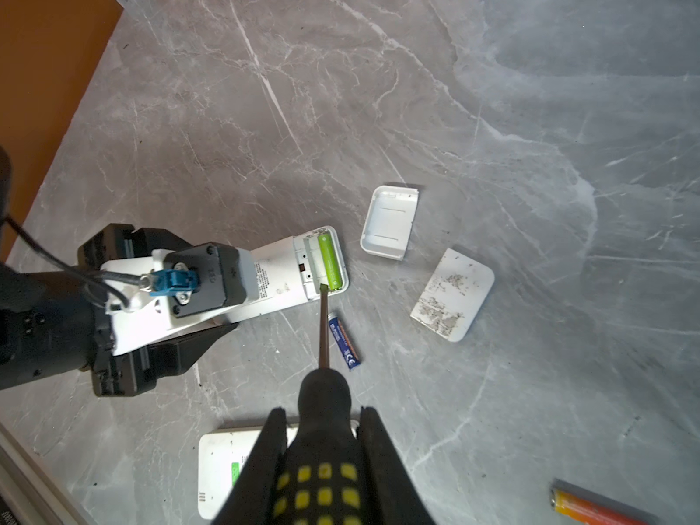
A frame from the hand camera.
- farthest of the screwdriver @ <324, 390> and point <417, 239>: Point <417, 239>
- camera-to-point <571, 504> distance: 17.4 cm
- Euclidean distance point <571, 504> to the screwdriver @ <324, 390>: 17.4 cm
